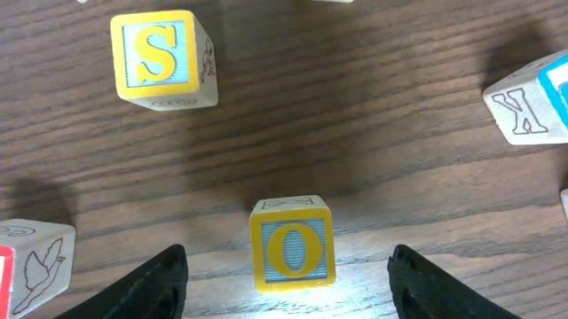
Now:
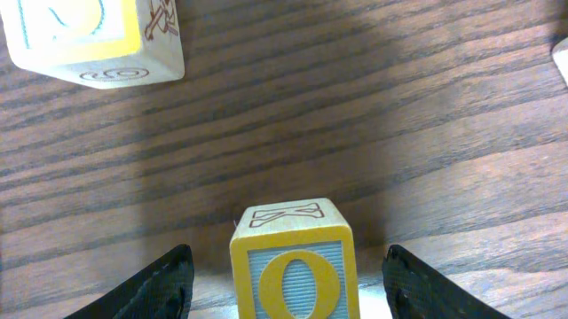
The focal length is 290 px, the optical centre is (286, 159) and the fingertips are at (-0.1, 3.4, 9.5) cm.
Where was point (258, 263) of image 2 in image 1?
[267, 231]
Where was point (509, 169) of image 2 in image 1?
[453, 178]
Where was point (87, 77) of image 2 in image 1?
[156, 104]
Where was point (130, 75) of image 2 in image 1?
[183, 103]
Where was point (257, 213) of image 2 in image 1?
[267, 202]
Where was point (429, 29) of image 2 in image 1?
[394, 76]
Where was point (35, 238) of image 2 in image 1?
[101, 218]
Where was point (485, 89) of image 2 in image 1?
[434, 119]
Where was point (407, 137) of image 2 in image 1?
[378, 152]
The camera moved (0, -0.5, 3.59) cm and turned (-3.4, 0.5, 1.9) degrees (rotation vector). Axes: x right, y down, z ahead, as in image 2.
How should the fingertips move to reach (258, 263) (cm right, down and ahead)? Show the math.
In image 1: (267, 231)
Lens distortion: small
Without the rotation = (267, 231) rotated by (3.4, -0.5, -1.9) degrees = (267, 214)
Shift in y = 214 - 263 = -49 px
Pixels from centre = 214 - 159 = 55 px
Depth = (focal length * move down - pixels from centre * move ahead) / shift = (290 * (-0.5) - 55 * 3.59) / (-49) = (-145 - 197.45) / (-49) = -342.45 / (-49) = 7.0 cm
Right of the camera = (x - centre x) * depth / focal length = (258 - 286) * 7.0 / 290 = -0.7 cm
Down from the camera = (y - centre y) * depth / focal length = (263 - 159) * 7.0 / 290 = 2.5 cm
From the fingertips = (right, down, depth) - fingertips = (-0.7, 2.5, 7.0) - (-0.1, 3.4, 9.5) = (-0.6, -0.9, -2.5) cm
Would the fingertips close on that exact spot? no
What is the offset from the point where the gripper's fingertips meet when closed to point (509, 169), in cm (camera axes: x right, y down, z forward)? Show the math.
In image 1: (453, 178)
Lens distortion: small
Without the rotation = (453, 178) rotated by (3.4, -0.5, -1.9) degrees = (450, 155)
Shift in x = 450 - 509 = -59 px
Pixels from centre = 450 - 286 = 164 px
Depth = (focal length * move right - pixels from centre * move ahead) / shift = (290 * 0 - 164 * 3.59) / (-59) = (0 - 588.76) / (-59) = -588.76 / (-59) = 10.0 cm
Right of the camera = (x - centre x) * depth / focal length = (509 - 286) * 10.0 / 290 = 7.7 cm
Down from the camera = (y - centre y) * depth / focal length = (169 - 159) * 10.0 / 290 = 0.3 cm
From the fingertips = (right, down, depth) - fingertips = (7.7, 0.3, 10.0) - (-0.1, 3.4, 9.5) = (7.8, -3.1, 0.5) cm
Would the fingertips close on that exact spot? no
